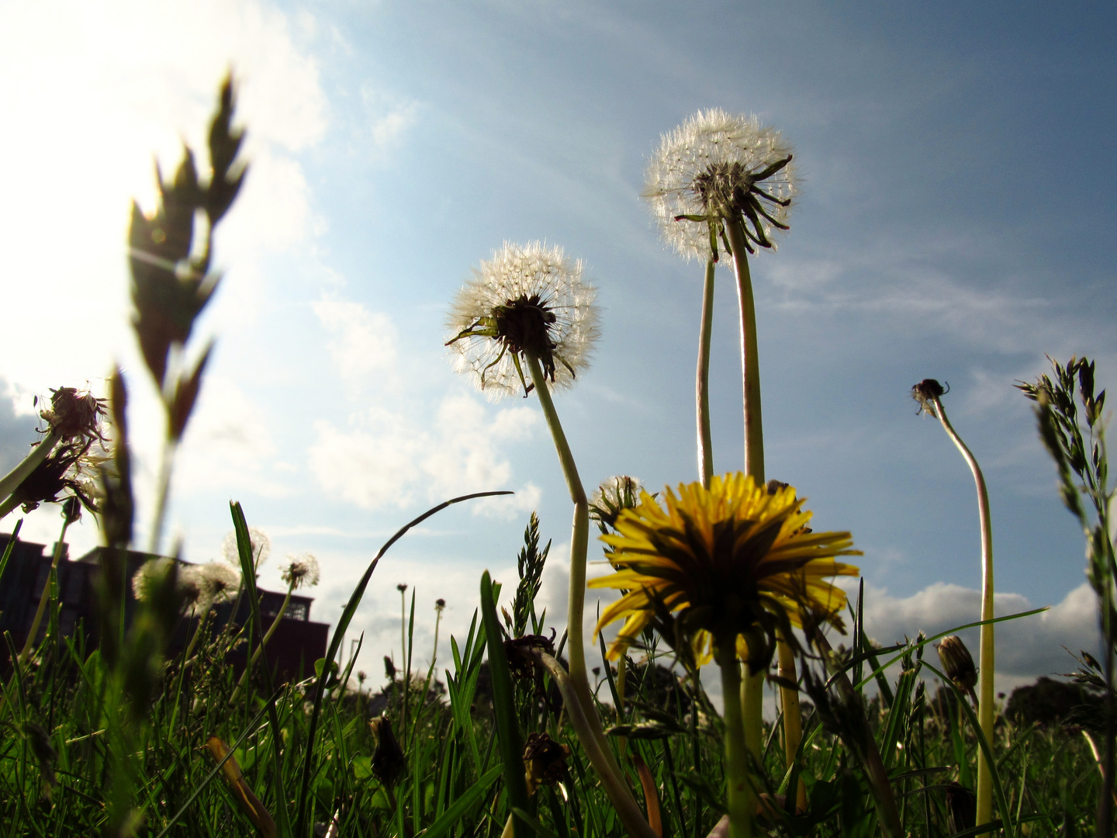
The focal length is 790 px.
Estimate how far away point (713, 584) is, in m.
0.159
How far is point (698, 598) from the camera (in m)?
0.158
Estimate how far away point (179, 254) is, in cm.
9.8
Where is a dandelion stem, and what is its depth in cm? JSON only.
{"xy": [578, 597], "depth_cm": 24.0}
